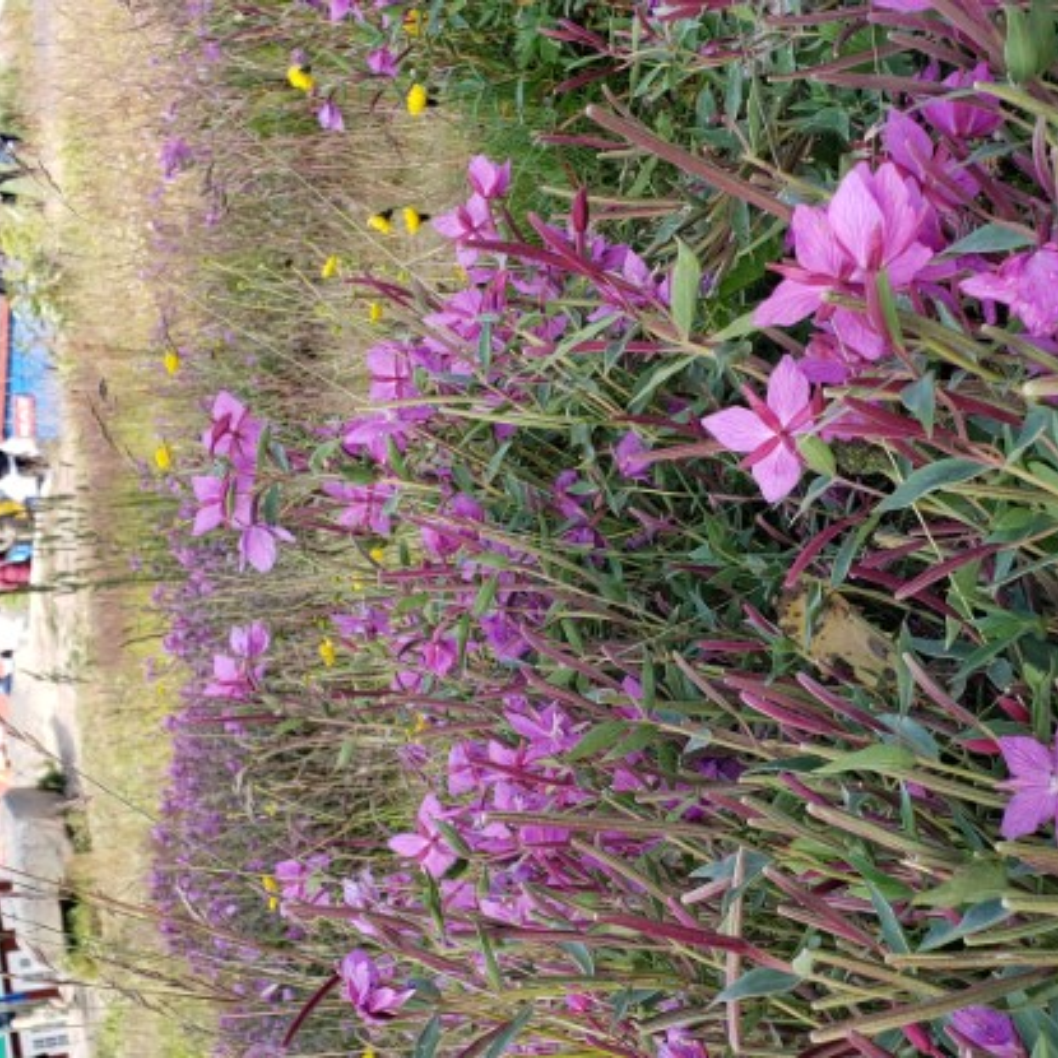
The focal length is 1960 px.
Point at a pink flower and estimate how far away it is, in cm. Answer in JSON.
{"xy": [855, 256], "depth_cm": 51.6}
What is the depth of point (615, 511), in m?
0.687
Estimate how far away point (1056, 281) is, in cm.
51.6
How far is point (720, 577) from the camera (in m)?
0.668
